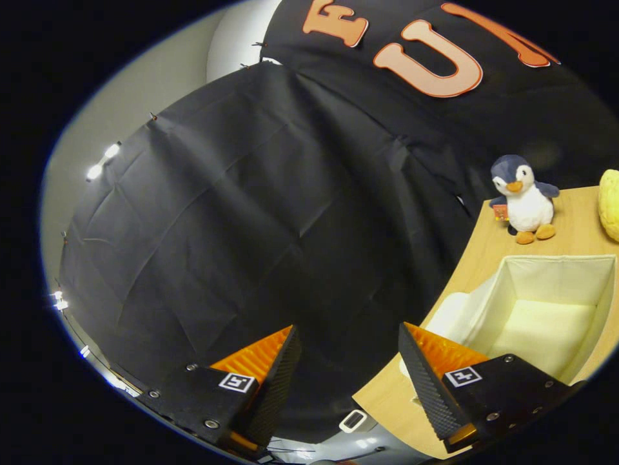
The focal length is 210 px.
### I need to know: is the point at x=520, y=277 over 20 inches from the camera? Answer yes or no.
no

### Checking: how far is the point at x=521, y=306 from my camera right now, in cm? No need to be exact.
It's 21 centimetres away.

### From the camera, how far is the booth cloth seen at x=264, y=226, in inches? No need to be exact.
It's 28 inches away.

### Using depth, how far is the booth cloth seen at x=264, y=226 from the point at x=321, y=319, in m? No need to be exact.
Approximately 0.42 metres.

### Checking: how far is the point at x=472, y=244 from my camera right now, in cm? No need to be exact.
Close to 48 centimetres.

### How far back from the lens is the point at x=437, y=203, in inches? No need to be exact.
Close to 31 inches.

